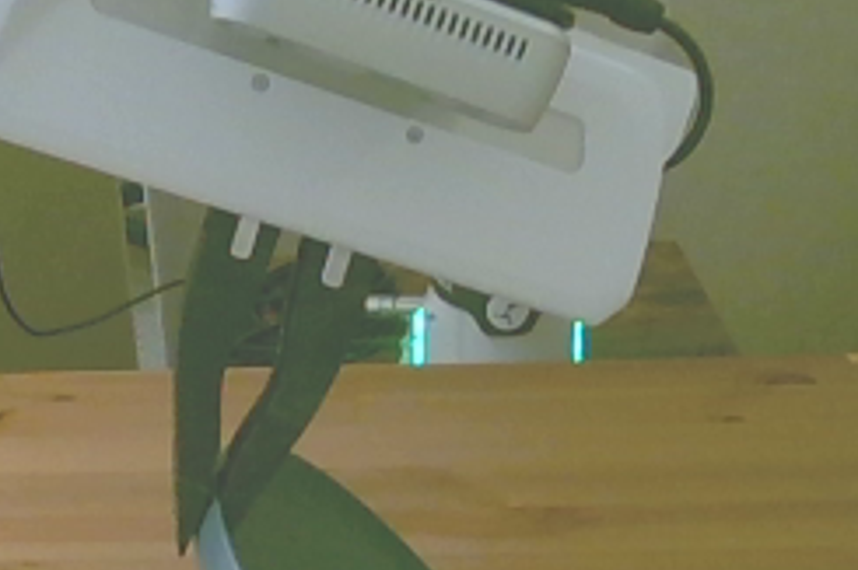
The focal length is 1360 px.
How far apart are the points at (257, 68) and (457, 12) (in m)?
0.057
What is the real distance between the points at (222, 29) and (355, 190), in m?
0.056
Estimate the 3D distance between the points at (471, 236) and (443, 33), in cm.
5.6
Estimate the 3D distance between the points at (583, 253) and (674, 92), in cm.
5.8
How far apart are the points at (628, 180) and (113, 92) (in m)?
0.148
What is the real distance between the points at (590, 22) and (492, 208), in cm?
6.3
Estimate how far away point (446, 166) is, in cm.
38.4
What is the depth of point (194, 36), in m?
0.367
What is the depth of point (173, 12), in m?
0.365
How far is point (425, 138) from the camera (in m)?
0.381
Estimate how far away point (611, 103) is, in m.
0.387
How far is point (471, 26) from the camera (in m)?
0.376
